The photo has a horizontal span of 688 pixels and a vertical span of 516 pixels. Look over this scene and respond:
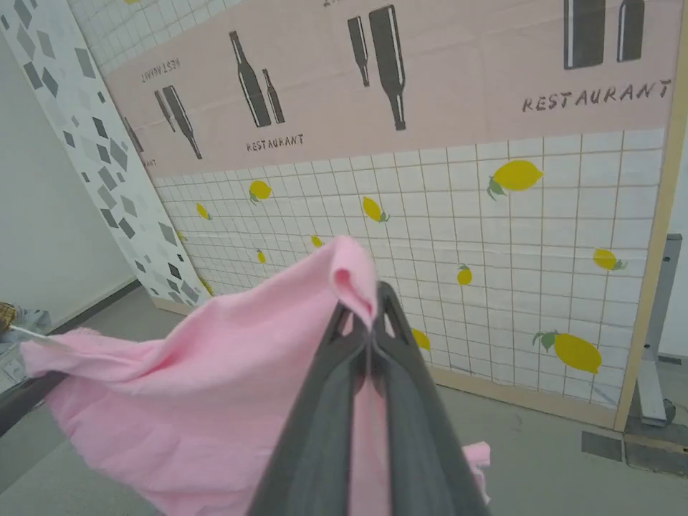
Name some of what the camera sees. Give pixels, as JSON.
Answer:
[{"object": "panel stand", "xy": [659, 307]}]

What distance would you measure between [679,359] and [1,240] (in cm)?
219.1

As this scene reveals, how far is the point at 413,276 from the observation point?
70.5 centimetres

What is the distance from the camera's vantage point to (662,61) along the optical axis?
14.28 inches

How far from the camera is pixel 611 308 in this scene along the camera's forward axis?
520 mm

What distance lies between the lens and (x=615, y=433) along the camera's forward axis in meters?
0.617

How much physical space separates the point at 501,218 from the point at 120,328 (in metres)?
1.589

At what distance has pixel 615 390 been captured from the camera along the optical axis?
0.583 metres

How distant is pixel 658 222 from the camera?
436 millimetres

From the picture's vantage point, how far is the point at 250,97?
2.278 ft

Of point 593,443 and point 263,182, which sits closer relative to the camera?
point 593,443

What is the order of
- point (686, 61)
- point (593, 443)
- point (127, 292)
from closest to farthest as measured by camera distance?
1. point (686, 61)
2. point (593, 443)
3. point (127, 292)

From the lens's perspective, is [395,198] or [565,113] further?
[395,198]

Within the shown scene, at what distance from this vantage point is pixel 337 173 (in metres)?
0.675

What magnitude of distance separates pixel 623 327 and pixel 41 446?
1506mm

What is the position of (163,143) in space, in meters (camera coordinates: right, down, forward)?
(-0.463, -0.294, 0.918)

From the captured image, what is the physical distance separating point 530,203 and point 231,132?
2.003 feet

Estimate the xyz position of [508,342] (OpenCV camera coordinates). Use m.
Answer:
(0.312, 0.160, 0.658)
